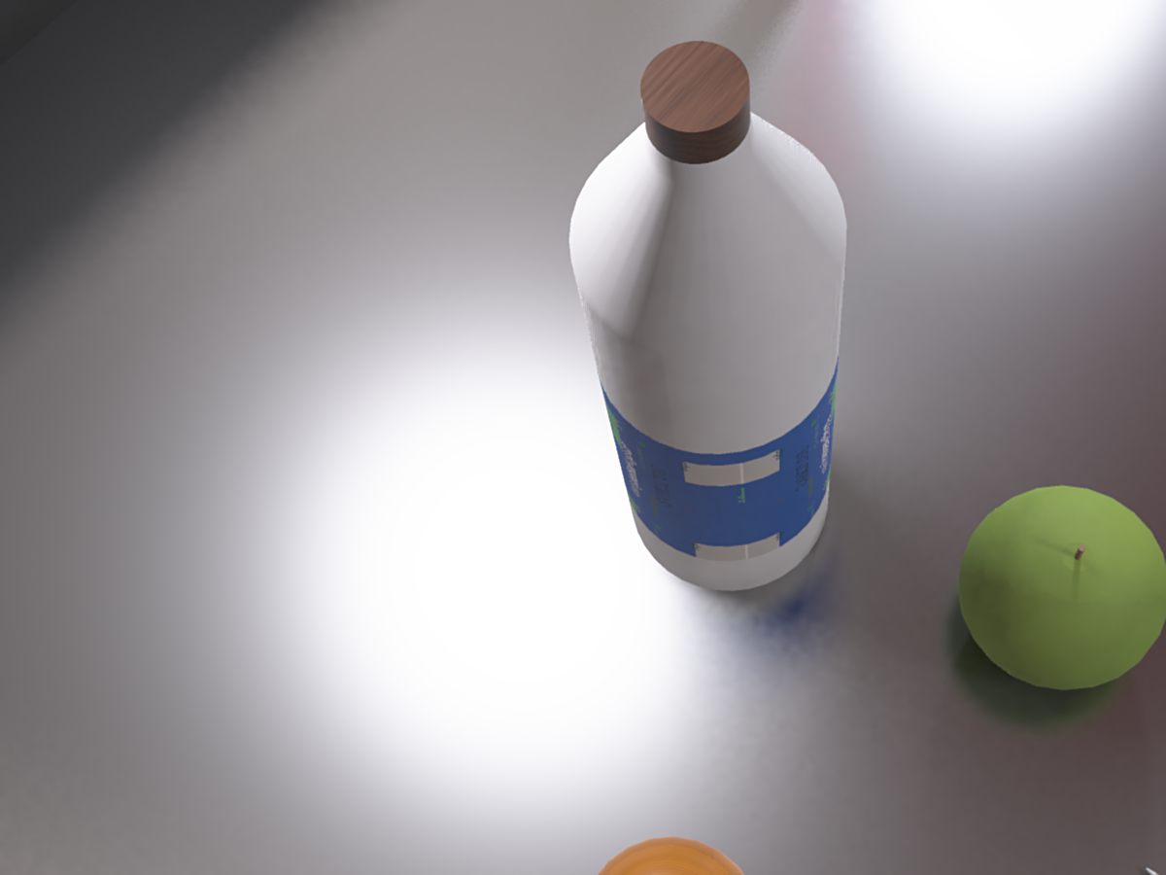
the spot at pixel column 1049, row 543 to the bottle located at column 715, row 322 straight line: 209mm.
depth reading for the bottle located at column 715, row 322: 492mm.
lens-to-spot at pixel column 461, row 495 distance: 745mm.
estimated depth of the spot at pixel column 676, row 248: 478mm.
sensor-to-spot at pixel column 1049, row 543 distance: 628mm.
